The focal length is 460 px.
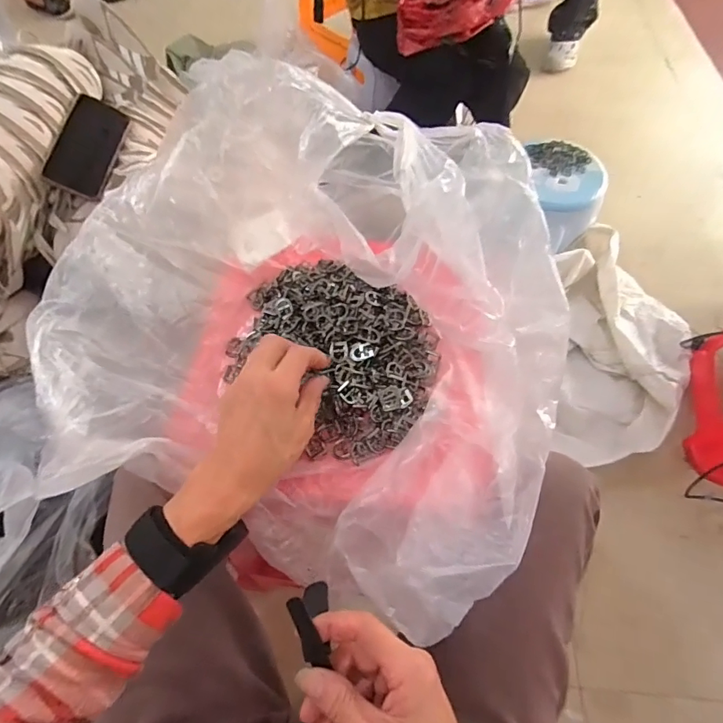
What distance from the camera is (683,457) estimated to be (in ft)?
2.96

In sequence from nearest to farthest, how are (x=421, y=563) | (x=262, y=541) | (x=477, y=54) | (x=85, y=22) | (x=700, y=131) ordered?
(x=421, y=563) → (x=262, y=541) → (x=85, y=22) → (x=477, y=54) → (x=700, y=131)

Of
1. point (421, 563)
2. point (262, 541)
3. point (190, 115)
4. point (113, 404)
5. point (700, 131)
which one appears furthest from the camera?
point (700, 131)

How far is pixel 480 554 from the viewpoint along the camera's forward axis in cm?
32.0

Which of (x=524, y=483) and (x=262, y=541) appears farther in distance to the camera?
(x=262, y=541)

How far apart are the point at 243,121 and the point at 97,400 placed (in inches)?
11.53

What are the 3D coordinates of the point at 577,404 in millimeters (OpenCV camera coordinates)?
(422, 84, 890)

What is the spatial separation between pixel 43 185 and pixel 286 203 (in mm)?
439

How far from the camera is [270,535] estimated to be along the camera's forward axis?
1.271ft

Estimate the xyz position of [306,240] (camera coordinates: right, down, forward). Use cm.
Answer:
(-5.7, -12.7, 47.6)

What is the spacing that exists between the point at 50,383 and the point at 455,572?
310 mm

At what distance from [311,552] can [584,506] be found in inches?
9.55

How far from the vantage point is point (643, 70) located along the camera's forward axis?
151.4cm

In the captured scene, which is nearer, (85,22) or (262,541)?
(262,541)

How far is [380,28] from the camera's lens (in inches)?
42.52

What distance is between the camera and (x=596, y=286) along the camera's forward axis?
3.288ft

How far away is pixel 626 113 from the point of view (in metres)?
1.39

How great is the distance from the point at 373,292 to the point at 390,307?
0.03 meters

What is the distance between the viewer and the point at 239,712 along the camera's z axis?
1.418 ft

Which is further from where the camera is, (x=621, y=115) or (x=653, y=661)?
(x=621, y=115)

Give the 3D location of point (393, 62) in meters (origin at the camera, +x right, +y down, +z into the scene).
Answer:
(0.074, -0.697, 1.065)

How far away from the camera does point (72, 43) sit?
727 mm

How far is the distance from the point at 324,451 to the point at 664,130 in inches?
59.20
